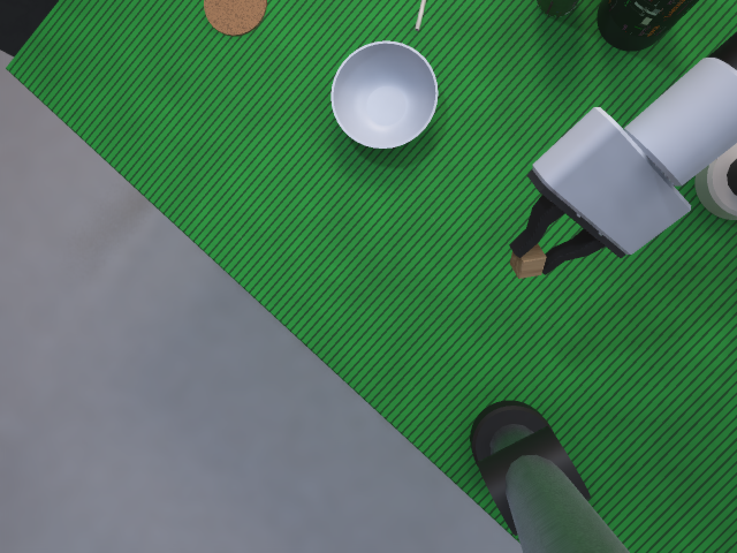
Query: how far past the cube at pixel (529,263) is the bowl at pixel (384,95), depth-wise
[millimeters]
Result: 258
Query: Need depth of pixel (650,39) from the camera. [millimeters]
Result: 620
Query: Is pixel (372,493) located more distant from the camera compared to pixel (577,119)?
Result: yep
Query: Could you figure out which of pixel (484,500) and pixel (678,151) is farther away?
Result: pixel (484,500)
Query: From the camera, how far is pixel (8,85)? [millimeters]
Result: 1736
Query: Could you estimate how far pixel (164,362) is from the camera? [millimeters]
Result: 1691
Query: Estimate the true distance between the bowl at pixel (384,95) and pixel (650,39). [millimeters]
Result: 329
